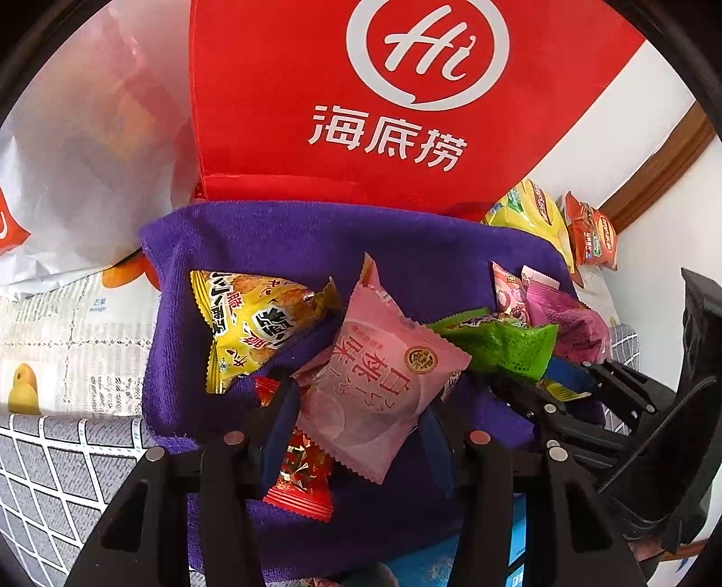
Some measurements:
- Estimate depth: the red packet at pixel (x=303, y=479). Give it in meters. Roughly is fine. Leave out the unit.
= 0.11
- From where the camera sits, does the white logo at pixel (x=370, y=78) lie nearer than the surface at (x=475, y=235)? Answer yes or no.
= yes
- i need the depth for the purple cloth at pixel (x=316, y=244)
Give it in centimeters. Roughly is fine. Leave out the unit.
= 18
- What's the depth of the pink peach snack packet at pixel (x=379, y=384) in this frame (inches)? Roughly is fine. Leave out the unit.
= 4
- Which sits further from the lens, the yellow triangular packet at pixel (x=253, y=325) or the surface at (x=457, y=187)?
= surface at (x=457, y=187)
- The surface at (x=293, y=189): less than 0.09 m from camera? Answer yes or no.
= no
